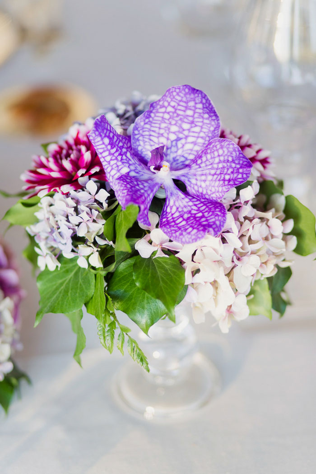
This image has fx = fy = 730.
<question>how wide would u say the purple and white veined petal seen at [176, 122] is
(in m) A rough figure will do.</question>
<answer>Approximately 0.05 m.</answer>
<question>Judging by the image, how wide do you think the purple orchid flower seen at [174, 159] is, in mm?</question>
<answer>Approximately 93 mm.</answer>
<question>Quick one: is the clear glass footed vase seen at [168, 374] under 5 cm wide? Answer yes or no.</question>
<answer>No.</answer>
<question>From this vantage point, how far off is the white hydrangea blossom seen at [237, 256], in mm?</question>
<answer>Approximately 422 mm.</answer>
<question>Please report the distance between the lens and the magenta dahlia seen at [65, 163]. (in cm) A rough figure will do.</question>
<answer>Approximately 43 cm.</answer>
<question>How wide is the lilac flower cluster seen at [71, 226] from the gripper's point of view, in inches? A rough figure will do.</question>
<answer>Approximately 2 in.</answer>
